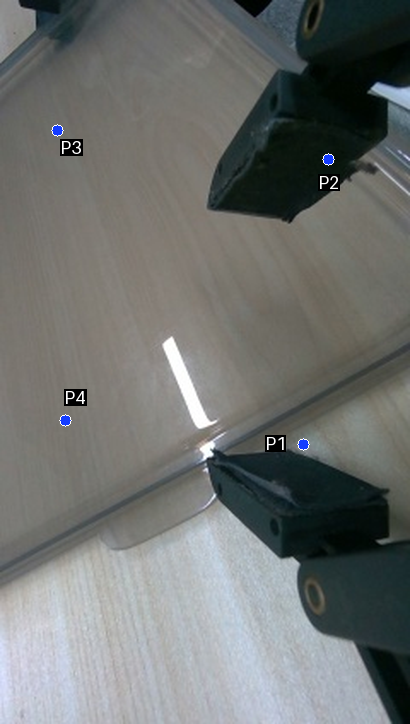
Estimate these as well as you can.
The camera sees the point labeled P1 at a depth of 12 cm.
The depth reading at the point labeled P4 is 16 cm.
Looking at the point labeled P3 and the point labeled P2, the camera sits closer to the point labeled P2.
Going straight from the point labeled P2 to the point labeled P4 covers 14 cm.
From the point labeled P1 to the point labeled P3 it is 26 cm.
